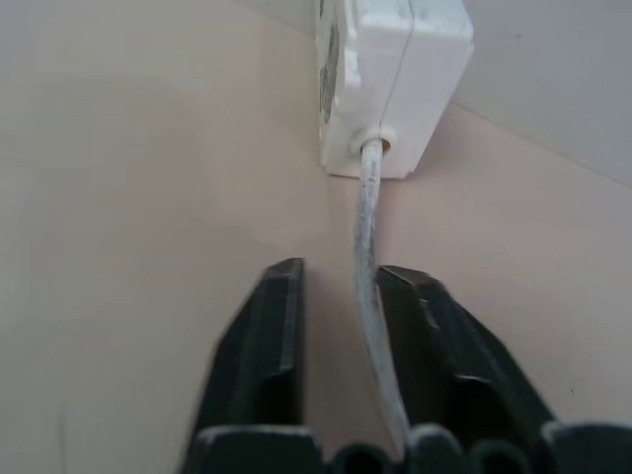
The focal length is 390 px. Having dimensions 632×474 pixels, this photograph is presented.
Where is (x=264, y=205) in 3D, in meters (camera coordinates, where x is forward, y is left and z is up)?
(0.130, 0.015, 0.010)

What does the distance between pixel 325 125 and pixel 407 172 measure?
3.4 centimetres

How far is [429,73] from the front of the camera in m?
0.104

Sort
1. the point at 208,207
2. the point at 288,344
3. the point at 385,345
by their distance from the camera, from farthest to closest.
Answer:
the point at 208,207
the point at 385,345
the point at 288,344

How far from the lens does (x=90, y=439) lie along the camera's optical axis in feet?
0.289

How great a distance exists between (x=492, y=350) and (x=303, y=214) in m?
0.076

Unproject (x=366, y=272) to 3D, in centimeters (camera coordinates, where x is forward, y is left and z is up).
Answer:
(11.1, -1.6, -1.0)

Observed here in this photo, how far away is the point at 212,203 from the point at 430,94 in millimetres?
73

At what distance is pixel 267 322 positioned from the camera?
0.069 meters

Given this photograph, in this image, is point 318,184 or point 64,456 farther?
point 318,184

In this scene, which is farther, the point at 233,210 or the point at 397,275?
the point at 233,210

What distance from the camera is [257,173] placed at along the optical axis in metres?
0.137

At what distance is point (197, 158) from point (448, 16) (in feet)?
0.291

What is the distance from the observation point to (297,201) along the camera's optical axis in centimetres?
13.3

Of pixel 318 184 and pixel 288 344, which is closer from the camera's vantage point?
pixel 288 344

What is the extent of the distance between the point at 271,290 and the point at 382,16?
68 mm

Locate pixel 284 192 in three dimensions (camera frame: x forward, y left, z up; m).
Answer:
(0.134, 0.009, 0.015)

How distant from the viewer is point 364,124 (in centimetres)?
10.5

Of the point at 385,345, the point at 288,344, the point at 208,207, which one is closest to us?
the point at 288,344

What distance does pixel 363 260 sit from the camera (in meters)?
0.114

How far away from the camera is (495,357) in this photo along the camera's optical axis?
66 mm

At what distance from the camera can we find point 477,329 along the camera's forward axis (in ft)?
0.232
